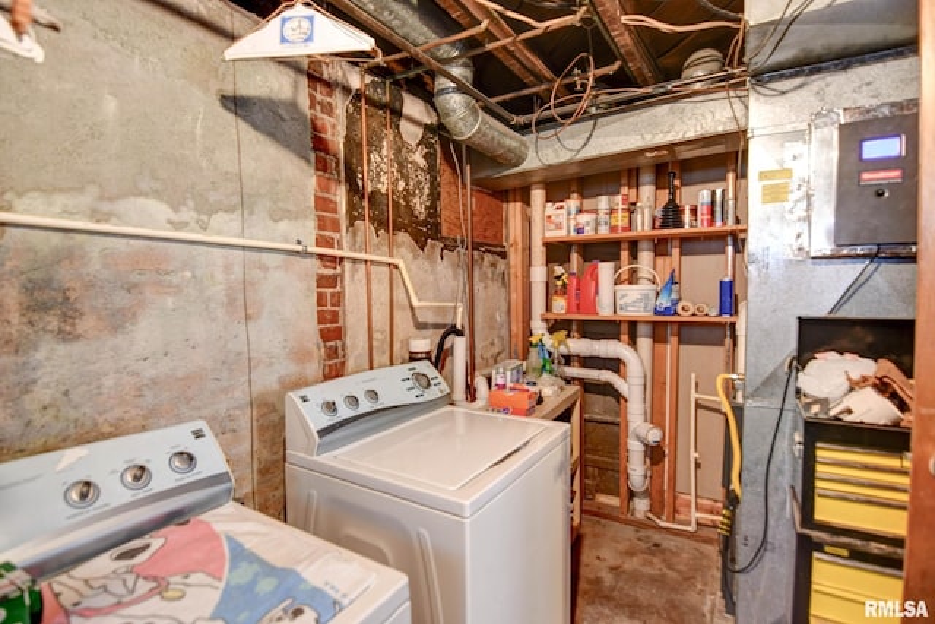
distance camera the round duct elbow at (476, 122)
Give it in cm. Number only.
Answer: 177
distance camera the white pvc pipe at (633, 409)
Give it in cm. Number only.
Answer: 232
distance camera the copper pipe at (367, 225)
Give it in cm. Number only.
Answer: 170
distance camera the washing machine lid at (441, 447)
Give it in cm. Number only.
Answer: 134
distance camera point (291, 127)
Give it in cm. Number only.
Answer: 145
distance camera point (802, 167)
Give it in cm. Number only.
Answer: 138
